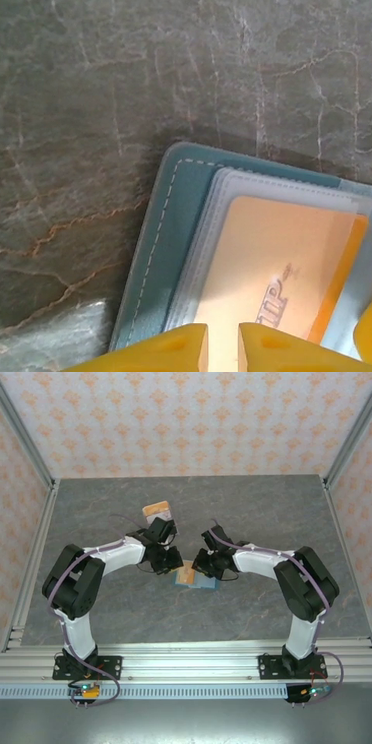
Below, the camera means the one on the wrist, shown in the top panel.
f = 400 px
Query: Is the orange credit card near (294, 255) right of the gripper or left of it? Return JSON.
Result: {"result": "right"}
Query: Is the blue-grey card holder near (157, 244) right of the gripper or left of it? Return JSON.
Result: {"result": "left"}
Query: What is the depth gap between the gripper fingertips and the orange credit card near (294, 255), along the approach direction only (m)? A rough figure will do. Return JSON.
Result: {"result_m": 0.03}
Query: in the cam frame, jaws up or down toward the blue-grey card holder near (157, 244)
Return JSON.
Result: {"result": "up"}
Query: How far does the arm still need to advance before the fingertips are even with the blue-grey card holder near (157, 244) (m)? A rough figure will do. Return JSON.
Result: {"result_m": 0.01}
